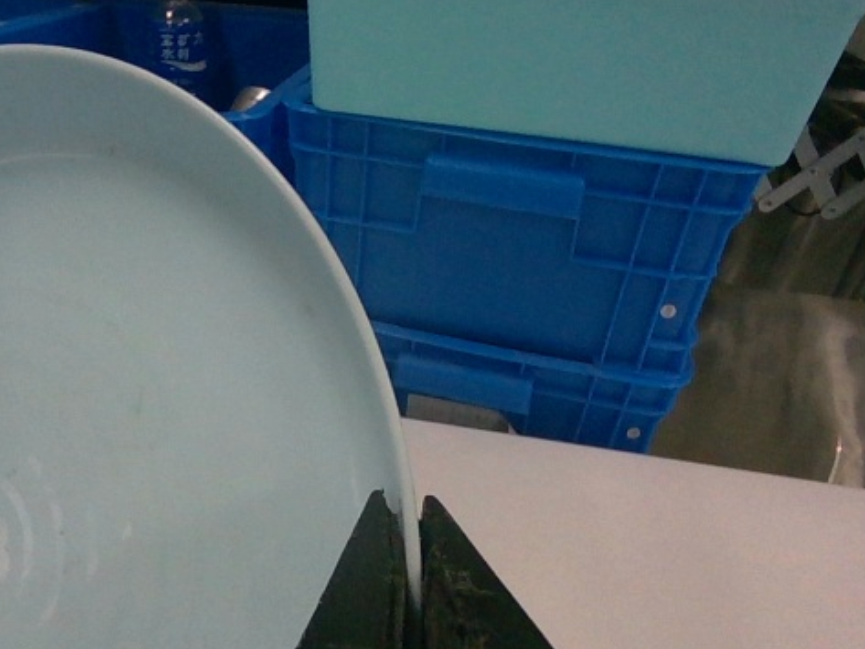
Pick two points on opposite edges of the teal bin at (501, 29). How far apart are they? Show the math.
True size ≈ 30.6 cm
Edge pixels: (309, 5), (830, 70)
Size in the image = √((830 − 309)² + (70 − 5)²) = 525 px
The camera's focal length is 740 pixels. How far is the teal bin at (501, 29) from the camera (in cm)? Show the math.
Distance = focal length × true size / size in the image = 740 × 30.6 / 525 = 43.1 cm
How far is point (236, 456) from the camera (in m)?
0.116
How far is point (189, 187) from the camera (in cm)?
12.2
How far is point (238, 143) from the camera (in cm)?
10.0
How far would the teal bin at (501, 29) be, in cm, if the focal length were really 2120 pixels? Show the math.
Distance = focal length × true size / size in the image = 2120 × 30.6 / 525 = 123.6 cm
